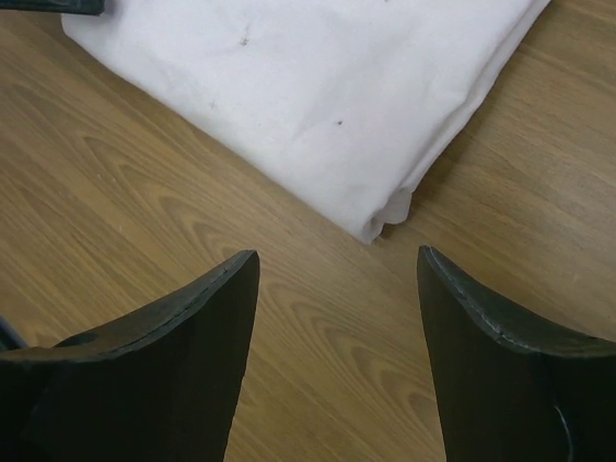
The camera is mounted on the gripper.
In the approach direction, what's the distance between the fingertips and the cloth at (336, 57), in cm? Leave out the unit. -> 12.2
